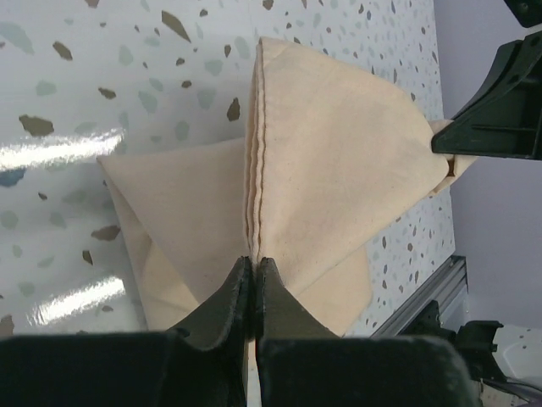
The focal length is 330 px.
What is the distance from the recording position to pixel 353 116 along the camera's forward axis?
213mm

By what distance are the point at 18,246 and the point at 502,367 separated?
24.42 inches

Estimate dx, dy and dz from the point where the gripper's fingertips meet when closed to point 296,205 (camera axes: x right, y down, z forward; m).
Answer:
(0.019, -0.025, 0.027)

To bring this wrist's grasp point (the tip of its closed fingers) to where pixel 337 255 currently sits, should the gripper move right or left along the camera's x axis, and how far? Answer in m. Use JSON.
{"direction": "right", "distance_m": 0.045}

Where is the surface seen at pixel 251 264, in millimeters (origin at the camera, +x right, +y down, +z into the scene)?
(-10, 24, 133)

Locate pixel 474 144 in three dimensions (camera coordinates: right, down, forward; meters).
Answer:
(0.170, -0.053, 0.281)

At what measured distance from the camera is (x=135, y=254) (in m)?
0.26

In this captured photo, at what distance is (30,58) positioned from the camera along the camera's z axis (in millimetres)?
222

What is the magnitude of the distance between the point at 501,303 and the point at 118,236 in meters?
0.87

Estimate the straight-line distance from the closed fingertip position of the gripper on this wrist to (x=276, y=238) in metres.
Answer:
0.02

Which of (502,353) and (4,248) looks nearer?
(4,248)

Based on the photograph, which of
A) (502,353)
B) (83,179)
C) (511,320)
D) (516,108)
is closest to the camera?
(83,179)

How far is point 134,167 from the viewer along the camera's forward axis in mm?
230

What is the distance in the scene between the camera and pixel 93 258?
0.25 meters

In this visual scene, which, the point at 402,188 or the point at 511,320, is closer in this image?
the point at 402,188

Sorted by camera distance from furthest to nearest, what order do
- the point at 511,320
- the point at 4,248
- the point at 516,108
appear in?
the point at 511,320 > the point at 516,108 > the point at 4,248

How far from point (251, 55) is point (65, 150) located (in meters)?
0.21

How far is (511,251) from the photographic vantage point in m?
0.74

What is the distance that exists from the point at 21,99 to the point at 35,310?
14.4 cm

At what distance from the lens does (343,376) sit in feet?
0.10

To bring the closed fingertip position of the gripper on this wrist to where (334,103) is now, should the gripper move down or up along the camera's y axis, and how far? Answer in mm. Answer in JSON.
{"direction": "up", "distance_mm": 86}

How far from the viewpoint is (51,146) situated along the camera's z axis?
231 mm

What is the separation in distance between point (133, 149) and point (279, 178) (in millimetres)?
161

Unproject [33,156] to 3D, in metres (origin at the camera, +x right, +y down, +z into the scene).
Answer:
(-0.167, -0.034, 0.224)

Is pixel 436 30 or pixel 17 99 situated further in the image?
pixel 436 30

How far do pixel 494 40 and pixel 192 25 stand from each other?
64.3cm

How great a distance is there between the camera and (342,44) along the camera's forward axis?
18.37 inches
